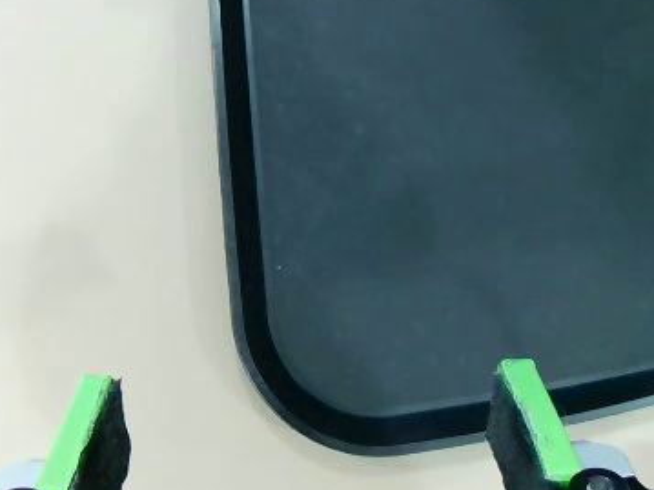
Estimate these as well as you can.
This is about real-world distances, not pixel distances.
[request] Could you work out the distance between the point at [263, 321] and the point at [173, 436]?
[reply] 5.8cm
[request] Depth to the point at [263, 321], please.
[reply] 25.3cm
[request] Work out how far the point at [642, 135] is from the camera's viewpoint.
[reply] 29.1cm
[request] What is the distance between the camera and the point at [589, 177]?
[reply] 28.4cm
